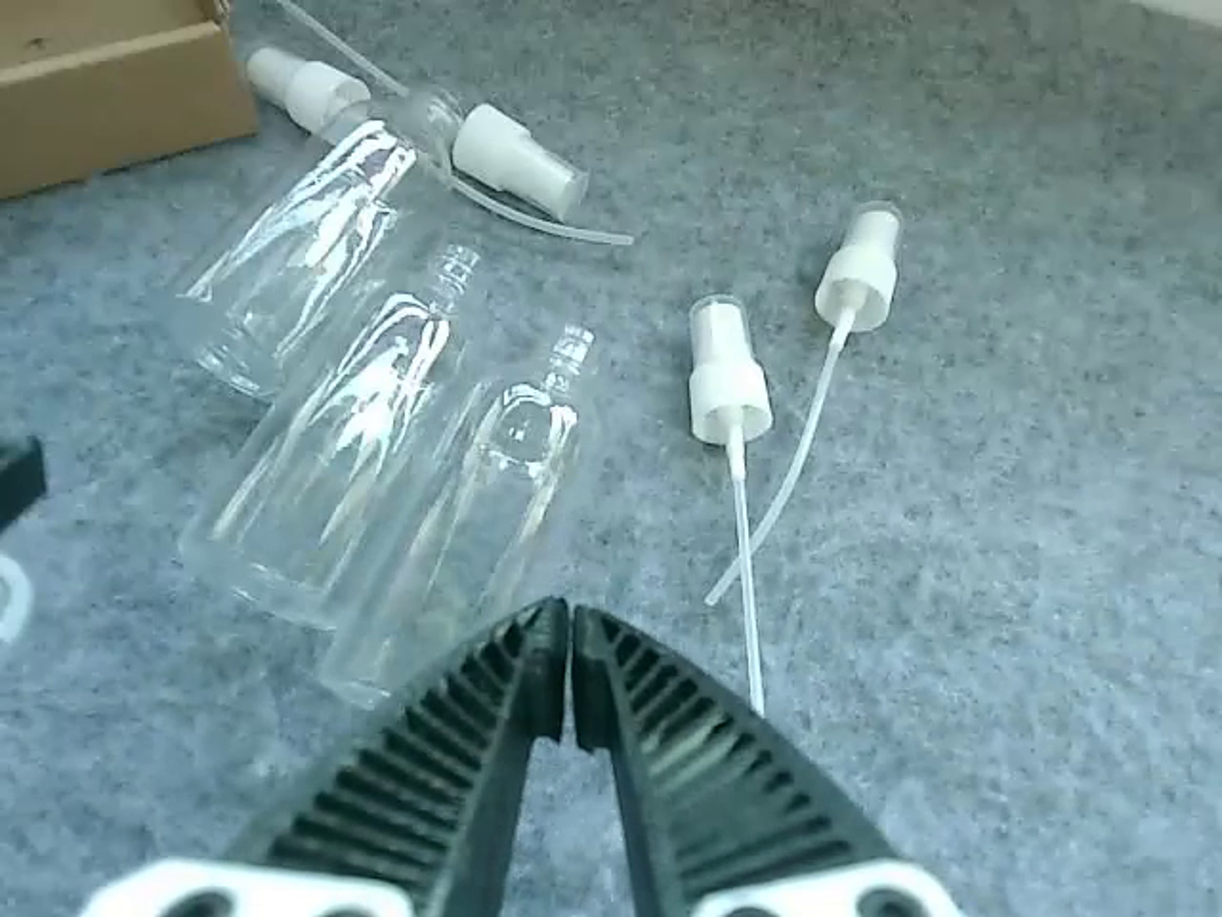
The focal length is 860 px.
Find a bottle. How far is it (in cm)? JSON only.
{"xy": [443, 577], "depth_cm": 23.0}
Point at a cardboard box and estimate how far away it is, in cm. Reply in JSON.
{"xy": [111, 85], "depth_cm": 25.0}
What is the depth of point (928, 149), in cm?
31.8
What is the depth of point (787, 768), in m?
0.09
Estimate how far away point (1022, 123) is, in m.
0.33
